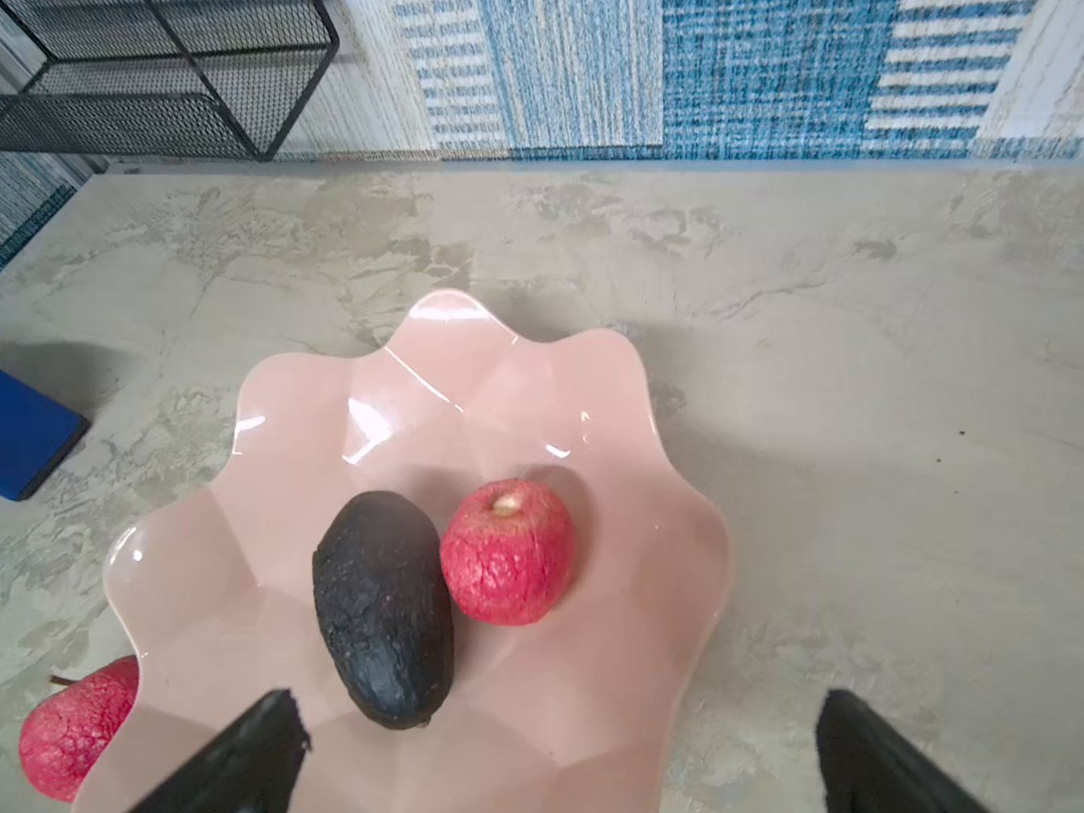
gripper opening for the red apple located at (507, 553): 0.06 meters
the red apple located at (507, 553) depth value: 0.21 meters
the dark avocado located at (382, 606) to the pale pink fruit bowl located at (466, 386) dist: 0.11 meters
